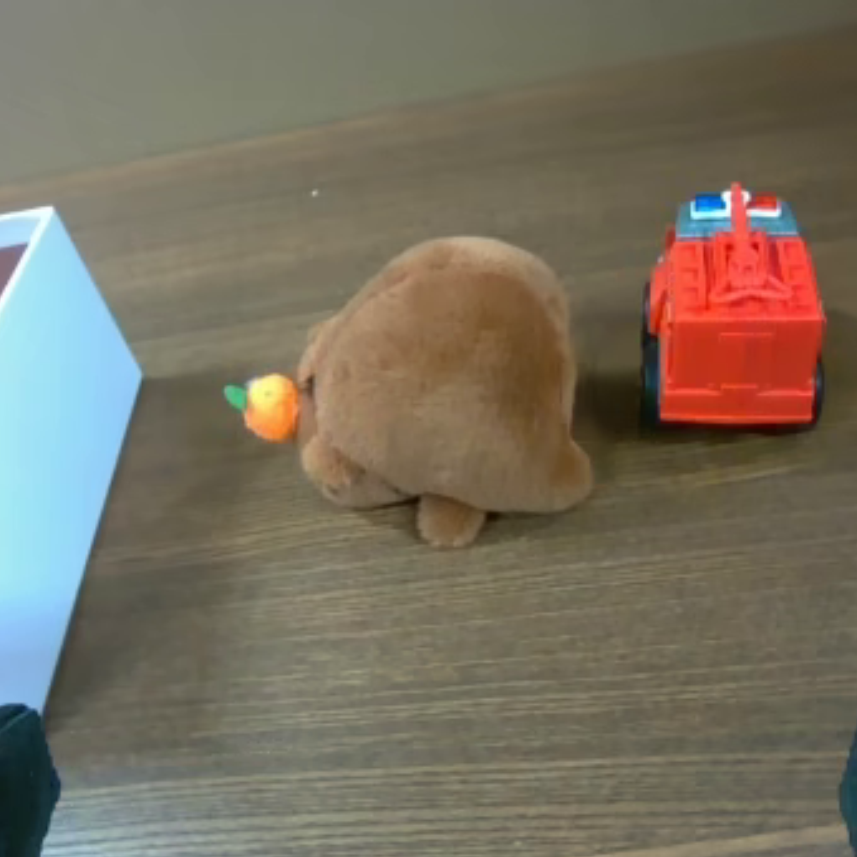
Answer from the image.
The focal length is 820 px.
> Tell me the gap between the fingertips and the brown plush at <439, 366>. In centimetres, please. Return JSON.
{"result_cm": 16.5}
